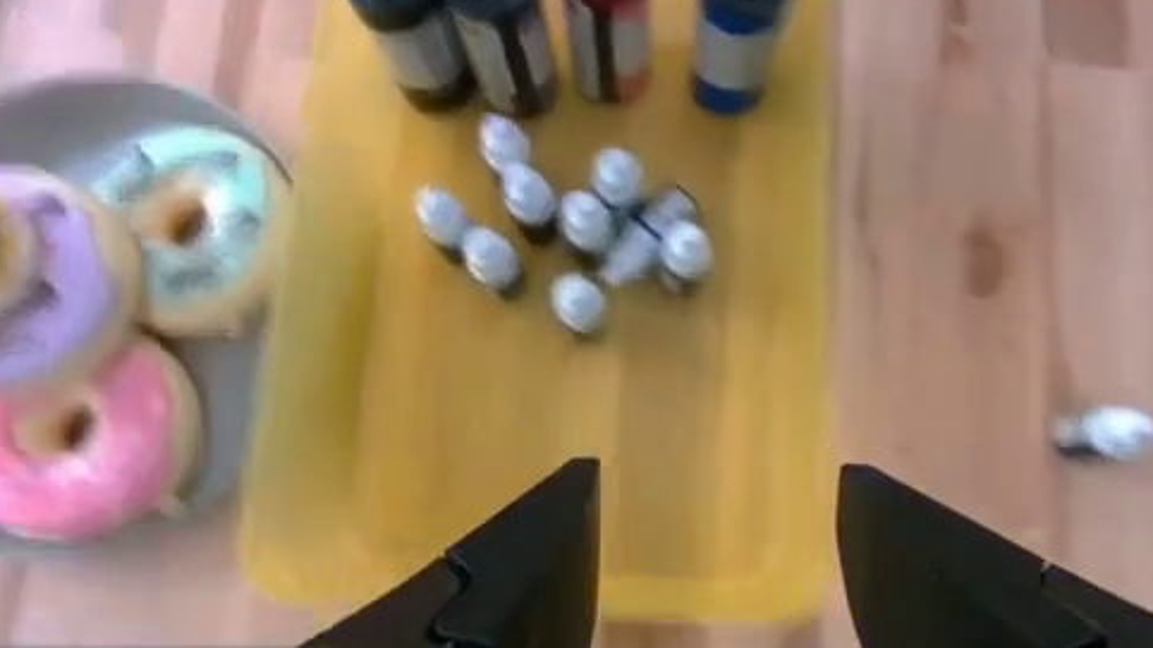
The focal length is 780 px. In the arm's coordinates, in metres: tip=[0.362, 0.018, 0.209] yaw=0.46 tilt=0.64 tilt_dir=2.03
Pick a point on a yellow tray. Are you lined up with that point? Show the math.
Yellow tray: pixel (393, 457)
Where the gripper would land if it went straight down: (693, 567)
Offset right in the picture: about -0.120 m
Offset up in the picture: about 0.042 m
Picture right, in the arm's axes = (cos(yaw), sin(yaw)) = (cos(0.46), sin(0.46)) = (0.896, 0.444)
Picture up, in the arm's axes = (-sin(yaw), cos(yaw)) = (-0.444, 0.896)
Move = offset right * picture right + offset up * picture up = -0.120 * (0.896, 0.444) + 0.042 * (-0.444, 0.896) = (-0.126, -0.016) m
New position = tip + move = (0.362, 0.018) + (-0.126, -0.016) = (0.236, 0.002) m
Length of the move = sqrt((-0.126)^2 + (-0.016)^2) = 0.127 m
Lined up (within 0.02 m)? 0.127 >= 0.02, so no
